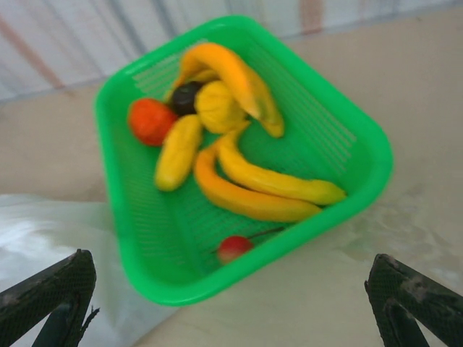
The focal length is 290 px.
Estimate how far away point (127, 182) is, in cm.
33.3
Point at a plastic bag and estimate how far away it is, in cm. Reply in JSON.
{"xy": [42, 230], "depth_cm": 25.7}
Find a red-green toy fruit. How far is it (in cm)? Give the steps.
Pixel: (234, 246)
Edge pixels: (218, 256), (247, 238)
Span in the image = sqrt((247 - 218)**2 + (256 - 238)**2) = 34 px
Actual span ~ 3.6 cm
Depth = focal length * actual span / span in the image = 290 * 3.6 / 34 = 30.7 cm
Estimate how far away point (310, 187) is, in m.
0.314
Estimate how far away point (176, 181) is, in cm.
38.0
